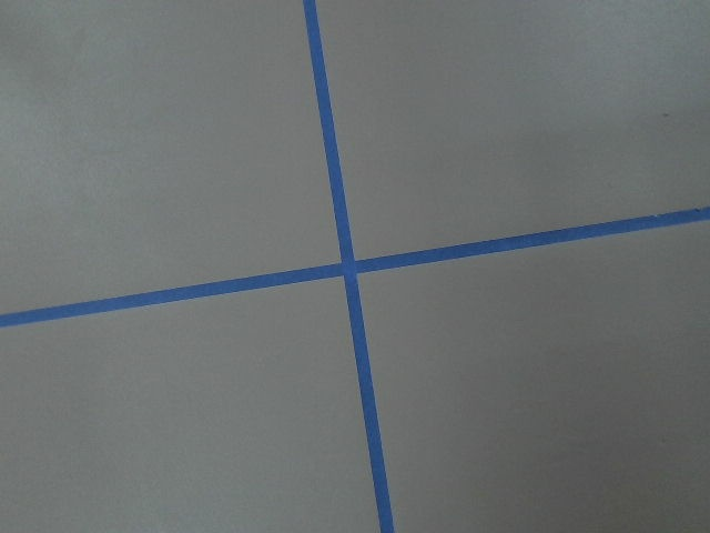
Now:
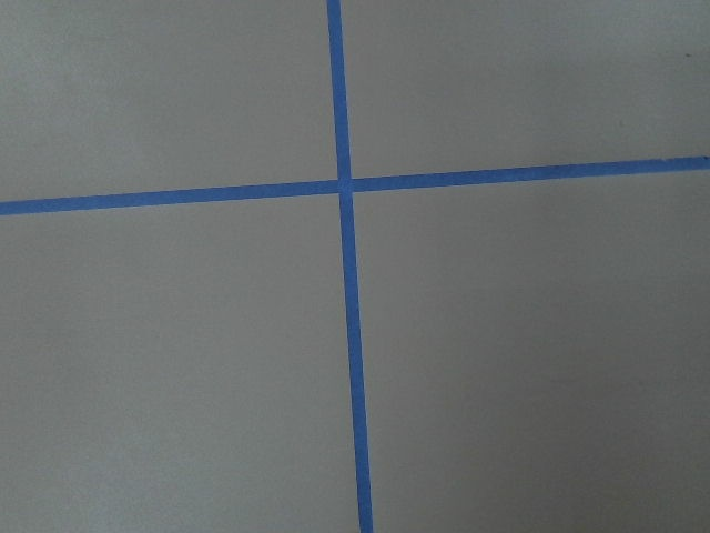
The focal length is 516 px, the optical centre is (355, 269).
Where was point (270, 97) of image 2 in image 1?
[271, 191]
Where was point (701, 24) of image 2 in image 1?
[674, 85]
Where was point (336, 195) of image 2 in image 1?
[341, 278]
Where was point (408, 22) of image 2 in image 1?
[395, 111]
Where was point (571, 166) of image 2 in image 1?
[566, 230]
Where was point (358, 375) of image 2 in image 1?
[378, 455]
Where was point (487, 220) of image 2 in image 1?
[490, 289]
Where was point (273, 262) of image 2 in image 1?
[285, 348]
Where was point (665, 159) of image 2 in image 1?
[657, 215]
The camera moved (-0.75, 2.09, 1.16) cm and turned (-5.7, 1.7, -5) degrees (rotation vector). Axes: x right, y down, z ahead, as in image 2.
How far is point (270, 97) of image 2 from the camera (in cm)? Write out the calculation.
Same point in image 1: (271, 191)
Lens distortion: small
Without the rotation = (271, 191) rotated by (5.7, -1.7, 5) degrees = (263, 129)
Parallax in y = 129 - 97 = 32 px
Pixels from centre = 129 - 269 = -140 px
Depth = (focal length × move down - pixels from centre × move ahead) / parallax = (516 × 2.09 - (-140) × 1.16) / 32 = (1078.44 - (-162.4)) / 32 = 1240.84 / 32 = 38.8 cm
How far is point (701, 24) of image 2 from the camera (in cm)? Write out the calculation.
Same point in image 1: (674, 85)
Lens distortion: small
Without the rotation = (674, 85) rotated by (5.7, -1.7, 5) degrees = (682, 58)
Parallax in y = 58 - 24 = 34 px
Pixels from centre = 58 - 269 = -211 px
Depth = (focal length × move down - pixels from centre × move ahead) / parallax = (516 × 2.09 - (-211) × 1.16) / 34 = (1078.44 - (-244.76)) / 34 = 1323.2 / 34 = 38.9 cm
